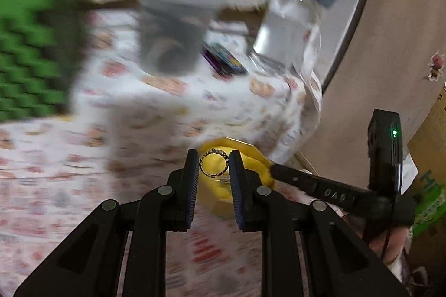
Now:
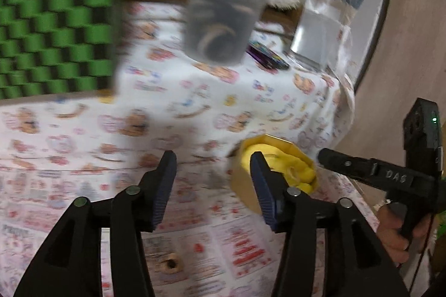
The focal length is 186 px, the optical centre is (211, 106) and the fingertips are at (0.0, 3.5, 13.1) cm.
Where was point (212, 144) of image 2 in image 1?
[170, 149]
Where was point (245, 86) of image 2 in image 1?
[195, 97]
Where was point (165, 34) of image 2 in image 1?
[122, 42]
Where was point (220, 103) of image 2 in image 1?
[172, 114]
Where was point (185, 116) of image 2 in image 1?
[140, 126]
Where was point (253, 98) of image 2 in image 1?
[205, 107]
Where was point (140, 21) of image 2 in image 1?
[97, 30]
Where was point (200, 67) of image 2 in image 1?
[150, 82]
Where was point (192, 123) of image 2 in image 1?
[147, 132]
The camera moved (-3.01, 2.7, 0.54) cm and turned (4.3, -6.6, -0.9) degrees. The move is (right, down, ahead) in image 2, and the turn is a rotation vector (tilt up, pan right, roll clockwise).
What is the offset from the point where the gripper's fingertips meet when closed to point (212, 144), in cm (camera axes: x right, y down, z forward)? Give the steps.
Match in image 1: (170, 149)
Lens distortion: too large to triangulate
Estimated depth ~ 24.6 cm
Right of the camera = (x - centre x) * depth / focal length = (212 - 211) * 24.6 / 186 = 0.1 cm
Down from the camera = (y - centre y) * depth / focal length = (144 - 106) * 24.6 / 186 = 5.0 cm
From the fingertips = (right, down, depth) - fingertips = (0.1, 5.0, 24.6) - (0.0, 3.5, 13.1) = (0.1, 1.5, 11.5) cm
Between the fingers? no
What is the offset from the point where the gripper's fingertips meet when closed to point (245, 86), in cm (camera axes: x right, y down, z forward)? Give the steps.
Match in image 1: (195, 97)
Lens distortion: small
Corrected for the turn = (195, 97) rotated by (-4.3, 6.6, 0.9) degrees = (217, 111)
Parallax in x = 217 - 245 = -28 px
Pixels from centre = 217 - 211 = 6 px
Depth = (focal length * move right - pixels from centre * move ahead) / parallax = (186 * (-3.01) - 6 * 0.54) / (-28) = (-559.86 - 3.24) / (-28) = -563.1 / (-28) = 20.1 cm
Right of the camera ~ 3.8 cm
Down from the camera ~ -2.3 cm
From the fingertips = (right, down, depth) - fingertips = (3.8, -2.3, 20.1) - (0.0, 3.5, 13.1) = (3.8, -5.8, 7.0) cm
Between the fingers? no
